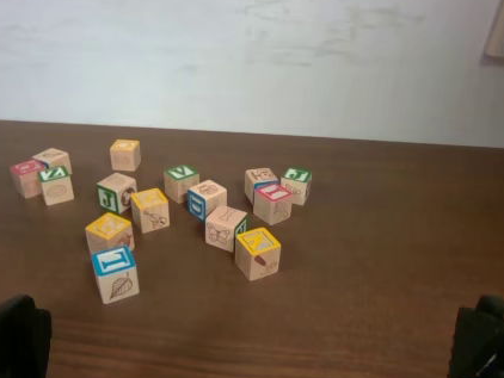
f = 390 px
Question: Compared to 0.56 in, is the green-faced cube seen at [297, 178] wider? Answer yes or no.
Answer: yes

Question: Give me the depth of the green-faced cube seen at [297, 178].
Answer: 17.3 in

